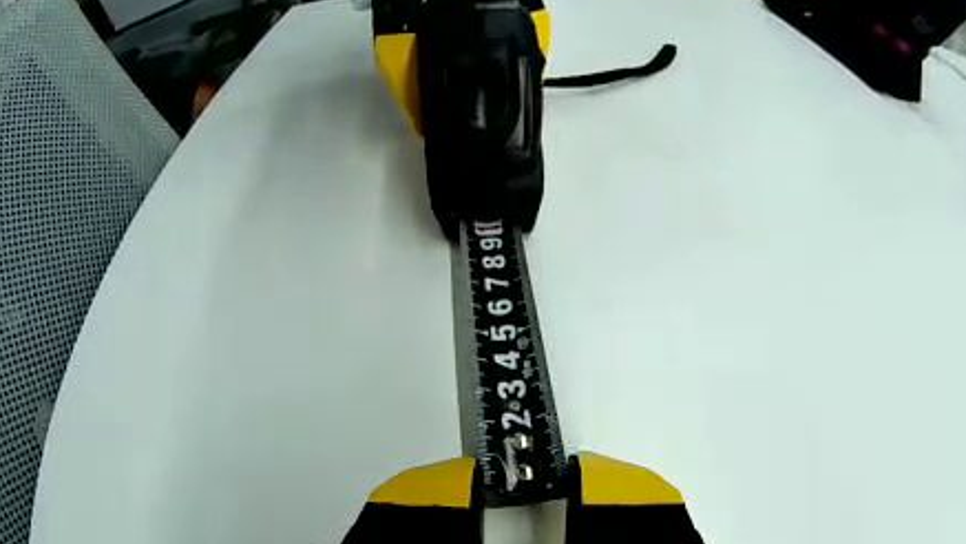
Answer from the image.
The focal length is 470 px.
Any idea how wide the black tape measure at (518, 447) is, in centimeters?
2.2 cm.
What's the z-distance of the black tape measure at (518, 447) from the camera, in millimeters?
114 mm.
